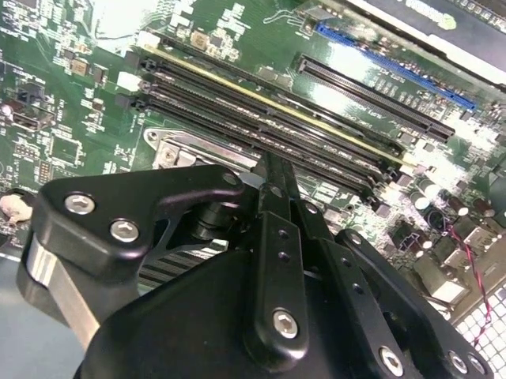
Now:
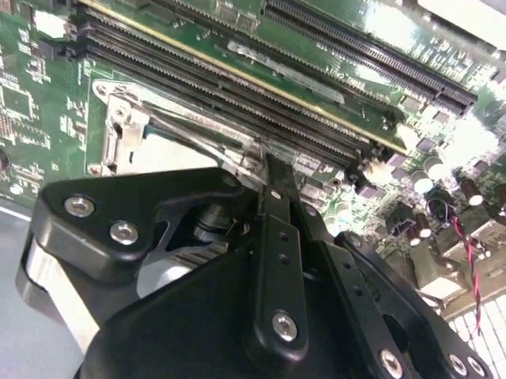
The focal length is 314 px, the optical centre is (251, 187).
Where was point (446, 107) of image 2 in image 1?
[433, 139]
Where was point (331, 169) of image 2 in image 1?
[346, 195]
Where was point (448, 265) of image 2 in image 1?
[448, 273]
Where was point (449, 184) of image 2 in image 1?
[439, 202]
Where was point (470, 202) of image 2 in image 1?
[459, 213]
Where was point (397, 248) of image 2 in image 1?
[402, 264]
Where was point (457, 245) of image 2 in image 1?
[454, 252]
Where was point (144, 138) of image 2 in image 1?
hidden
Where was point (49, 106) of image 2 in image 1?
[96, 153]
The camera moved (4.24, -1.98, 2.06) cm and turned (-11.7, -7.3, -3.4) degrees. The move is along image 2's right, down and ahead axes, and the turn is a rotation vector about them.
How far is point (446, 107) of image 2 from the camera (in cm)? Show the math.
Match in image 1: (433, 139)
Lens distortion: small
Corrected for the turn = (433, 139) rotated by (11.7, 7.3, 3.4) degrees = (508, 76)
Shift in x = 508 − 446 = 62 px
Pixels from centre = 508 − 251 = 257 px
Depth = (focal length × move right − pixels from centre × move ahead) ÷ shift = (314 × 4.24 − 257 × 2.06) ÷ 62 = (1331.36 − 529.42) ÷ 62 = 801.94 ÷ 62 = 12.9 cm
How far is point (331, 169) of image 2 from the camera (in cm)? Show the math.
Match in image 1: (346, 195)
Lens distortion: small
Corrected for the turn = (346, 195) rotated by (11.7, 7.3, 3.4) degrees = (395, 136)
Shift in x = 395 − 331 = 64 px
Pixels from centre = 395 − 251 = 144 px
Depth = (focal length × move right − pixels from centre × move ahead) ÷ shift = (314 × 4.24 − 144 × 2.06) ÷ 64 = (1331.36 − 296.64) ÷ 64 = 1034.72 ÷ 64 = 16.2 cm
